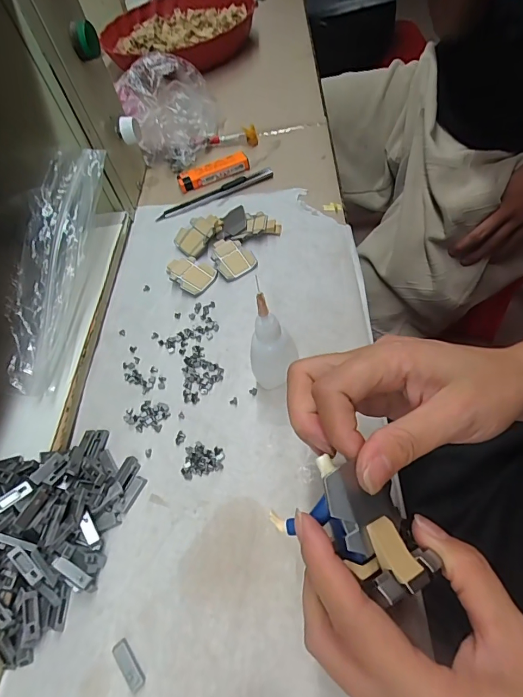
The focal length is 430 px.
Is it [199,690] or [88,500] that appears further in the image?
[88,500]

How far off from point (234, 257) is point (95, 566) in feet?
0.856

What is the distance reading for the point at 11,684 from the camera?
0.759 feet

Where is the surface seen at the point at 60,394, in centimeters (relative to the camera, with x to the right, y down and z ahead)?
(-14.7, 3.4, 31.3)

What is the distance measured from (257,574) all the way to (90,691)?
10.4 cm

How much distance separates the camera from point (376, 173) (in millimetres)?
717

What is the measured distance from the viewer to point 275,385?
0.309 meters

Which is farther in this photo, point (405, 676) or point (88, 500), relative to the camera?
point (88, 500)

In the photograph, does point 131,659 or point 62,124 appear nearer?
point 131,659

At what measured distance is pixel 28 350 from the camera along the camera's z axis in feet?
1.036

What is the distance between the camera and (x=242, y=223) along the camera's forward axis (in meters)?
0.407

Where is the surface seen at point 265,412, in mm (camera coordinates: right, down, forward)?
(3, 45, 302)

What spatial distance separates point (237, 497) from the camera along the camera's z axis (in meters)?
0.271

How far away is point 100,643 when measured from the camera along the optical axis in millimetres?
238

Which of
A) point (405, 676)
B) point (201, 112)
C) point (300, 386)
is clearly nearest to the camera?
point (405, 676)

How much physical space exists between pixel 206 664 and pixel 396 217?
0.624 metres

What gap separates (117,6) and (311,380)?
0.779m

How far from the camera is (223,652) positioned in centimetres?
22.6

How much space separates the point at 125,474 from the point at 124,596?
0.071 metres

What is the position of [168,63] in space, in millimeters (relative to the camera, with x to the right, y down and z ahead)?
(-104, -318, 478)

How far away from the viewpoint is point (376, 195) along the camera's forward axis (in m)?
0.749

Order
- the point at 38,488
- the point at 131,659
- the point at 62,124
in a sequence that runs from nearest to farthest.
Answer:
1. the point at 131,659
2. the point at 38,488
3. the point at 62,124

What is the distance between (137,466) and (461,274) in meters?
0.543
